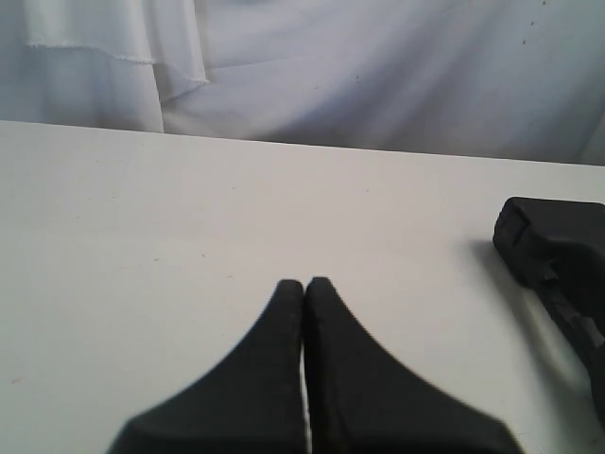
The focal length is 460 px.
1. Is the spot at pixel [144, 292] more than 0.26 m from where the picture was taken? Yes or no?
Yes.
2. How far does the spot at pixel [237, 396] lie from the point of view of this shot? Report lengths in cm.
6.4 cm.
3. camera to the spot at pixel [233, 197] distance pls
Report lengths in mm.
553 mm.
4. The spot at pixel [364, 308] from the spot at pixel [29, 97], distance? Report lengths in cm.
77.7 cm.
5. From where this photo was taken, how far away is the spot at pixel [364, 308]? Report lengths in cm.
40.1 cm.
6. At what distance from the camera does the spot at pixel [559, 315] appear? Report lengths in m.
0.365 m.
